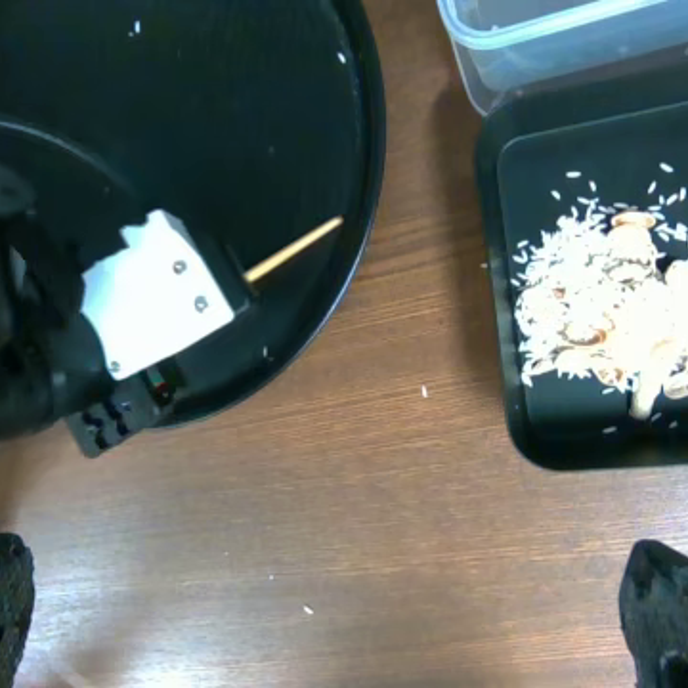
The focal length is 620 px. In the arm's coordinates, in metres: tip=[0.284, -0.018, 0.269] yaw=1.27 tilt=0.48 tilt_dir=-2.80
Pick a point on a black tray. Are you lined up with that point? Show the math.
Black tray: pixel (687, 117)
Where the gripper would land: (468, 380)
Error right in the picture ≈ 0.108 m
Error up in the picture ≈ 0.140 m
Picture right, in the arm's axes = (cos(yaw), sin(yaw)) = (cos(1.27), sin(1.27)) = (0.296, 0.955)
Picture up, in the arm's axes = (-sin(yaw), cos(yaw)) = (-0.955, 0.296)
Move = error right · picture right + error up · picture up = 0.108 · (0.296, 0.955) + 0.140 · (-0.955, 0.296) = (-0.102, 0.145) m
Goal = tip + move = (0.284, -0.018) + (-0.102, 0.145) = (0.182, 0.127) m
Distance to move = √((-0.102)² + 0.145²) = 0.177 m
Lined up (within 0.02 m)? 0.177 ≥ 0.02, so no
